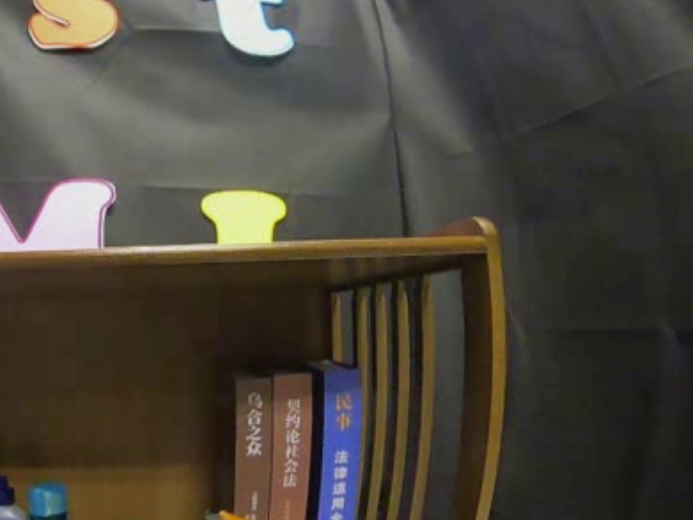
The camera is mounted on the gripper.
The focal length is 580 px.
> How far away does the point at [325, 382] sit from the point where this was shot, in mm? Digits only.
557
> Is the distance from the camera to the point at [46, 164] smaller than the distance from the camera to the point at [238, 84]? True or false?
True
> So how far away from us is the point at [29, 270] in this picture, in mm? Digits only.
328
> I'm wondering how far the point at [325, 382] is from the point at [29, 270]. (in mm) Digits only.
319
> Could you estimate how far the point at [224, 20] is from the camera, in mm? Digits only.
1257
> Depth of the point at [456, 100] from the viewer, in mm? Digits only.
1343
